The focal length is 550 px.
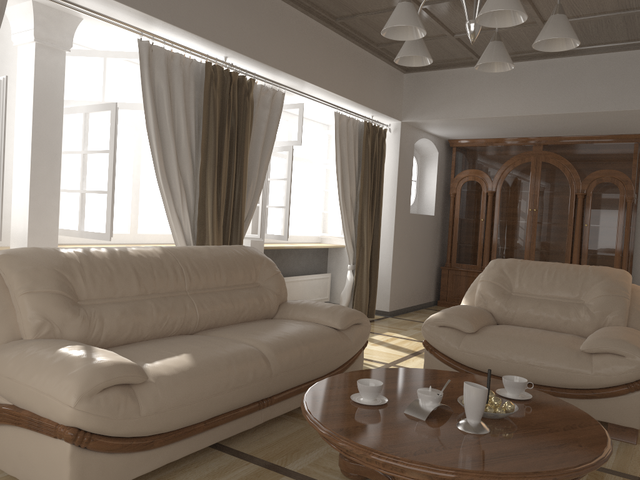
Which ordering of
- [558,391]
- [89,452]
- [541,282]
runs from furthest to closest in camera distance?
[541,282]
[558,391]
[89,452]

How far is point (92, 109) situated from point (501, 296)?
310cm

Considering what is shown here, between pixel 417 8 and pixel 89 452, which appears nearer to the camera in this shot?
pixel 89 452

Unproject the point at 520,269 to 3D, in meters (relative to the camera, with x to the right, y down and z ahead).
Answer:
(1.43, 0.21, 3.95)

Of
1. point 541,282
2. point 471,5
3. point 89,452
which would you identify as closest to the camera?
point 89,452

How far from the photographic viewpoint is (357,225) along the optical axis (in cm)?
622

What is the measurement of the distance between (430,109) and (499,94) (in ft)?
2.55

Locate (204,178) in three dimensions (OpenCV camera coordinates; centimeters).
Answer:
(-85, -45, 406)

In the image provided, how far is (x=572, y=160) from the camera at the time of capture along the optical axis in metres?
6.80

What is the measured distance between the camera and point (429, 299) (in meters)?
7.61

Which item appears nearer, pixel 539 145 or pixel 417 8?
pixel 417 8

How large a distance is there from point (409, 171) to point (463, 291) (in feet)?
6.24

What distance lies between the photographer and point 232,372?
2.48m

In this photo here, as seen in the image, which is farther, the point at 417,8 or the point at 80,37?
the point at 417,8

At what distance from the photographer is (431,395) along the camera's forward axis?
207cm

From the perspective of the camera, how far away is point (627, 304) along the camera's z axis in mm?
3520

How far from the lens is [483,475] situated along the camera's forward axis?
163 cm

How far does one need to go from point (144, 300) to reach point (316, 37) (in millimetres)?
3134

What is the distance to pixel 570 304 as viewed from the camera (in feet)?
12.0

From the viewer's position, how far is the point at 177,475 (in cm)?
232

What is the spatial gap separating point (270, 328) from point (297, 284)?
3.23 metres

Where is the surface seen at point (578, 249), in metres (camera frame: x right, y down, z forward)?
(3.14, 0.11, 6.73)

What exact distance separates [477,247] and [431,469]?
240 inches
